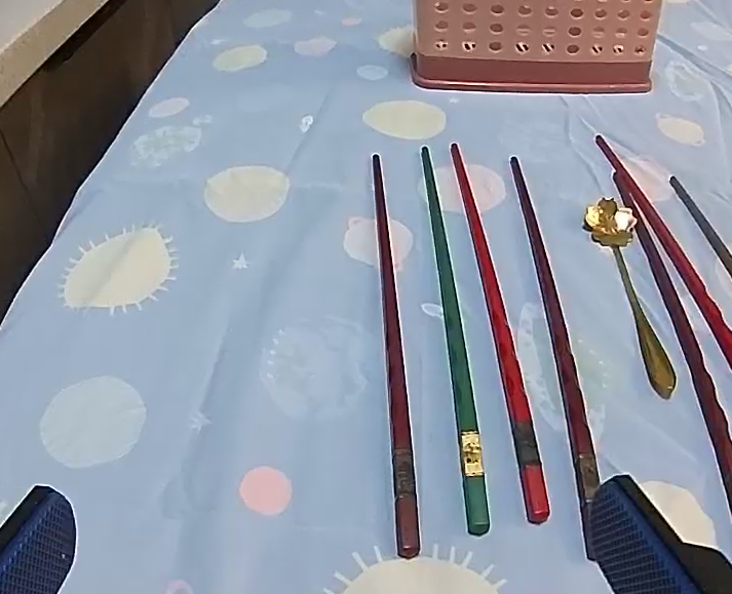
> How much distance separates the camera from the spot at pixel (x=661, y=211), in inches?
About 12.8 in.
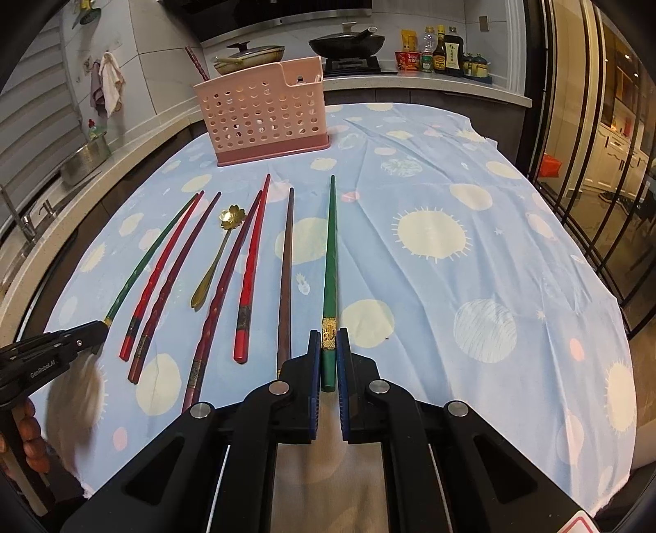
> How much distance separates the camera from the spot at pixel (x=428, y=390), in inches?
About 4.7 in.
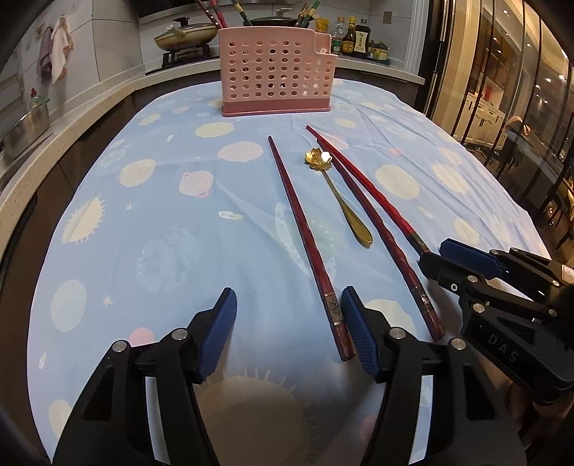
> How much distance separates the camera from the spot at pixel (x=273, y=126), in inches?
About 10.7 in.
